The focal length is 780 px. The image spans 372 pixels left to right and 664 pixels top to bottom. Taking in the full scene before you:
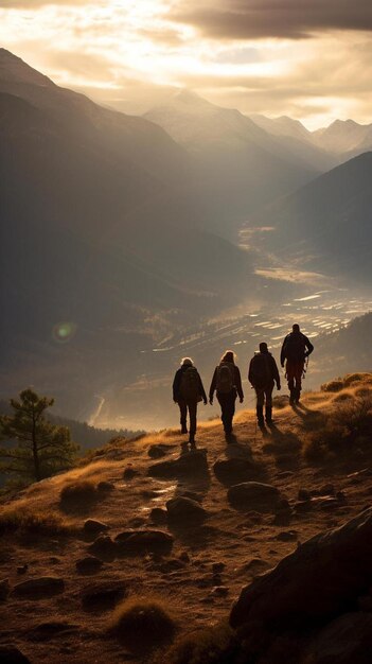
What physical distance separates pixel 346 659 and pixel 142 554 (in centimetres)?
818

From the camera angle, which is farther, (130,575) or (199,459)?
(199,459)

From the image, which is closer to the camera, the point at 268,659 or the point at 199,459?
the point at 268,659

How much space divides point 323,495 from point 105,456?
12634mm

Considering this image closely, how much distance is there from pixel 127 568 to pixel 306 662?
7009 mm

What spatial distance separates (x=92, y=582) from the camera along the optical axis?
16.1 meters

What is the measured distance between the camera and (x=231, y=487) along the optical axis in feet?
70.8

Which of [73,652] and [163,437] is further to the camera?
[163,437]

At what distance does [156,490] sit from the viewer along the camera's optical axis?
22.9 metres

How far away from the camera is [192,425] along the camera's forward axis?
93.1ft

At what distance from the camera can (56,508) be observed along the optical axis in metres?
22.4

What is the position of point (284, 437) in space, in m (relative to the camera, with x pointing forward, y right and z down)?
(25.86, 3.29, 3.52)

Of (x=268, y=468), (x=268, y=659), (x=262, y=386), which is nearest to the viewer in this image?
(x=268, y=659)

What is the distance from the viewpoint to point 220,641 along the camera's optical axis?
12.2 metres

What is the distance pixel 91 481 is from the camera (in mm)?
24234

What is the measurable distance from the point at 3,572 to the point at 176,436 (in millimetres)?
14663

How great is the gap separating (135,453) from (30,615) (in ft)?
47.8

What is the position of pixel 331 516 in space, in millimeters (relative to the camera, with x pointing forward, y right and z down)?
(17828, 3337, 4227)

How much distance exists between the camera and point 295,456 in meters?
23.6

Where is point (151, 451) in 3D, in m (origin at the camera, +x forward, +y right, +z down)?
(27.88, -1.26, 4.29)

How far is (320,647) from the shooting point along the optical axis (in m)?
10.9

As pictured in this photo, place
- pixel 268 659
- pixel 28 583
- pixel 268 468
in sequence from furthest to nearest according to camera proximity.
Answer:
pixel 268 468 > pixel 28 583 > pixel 268 659

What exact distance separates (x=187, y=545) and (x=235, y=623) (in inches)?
210
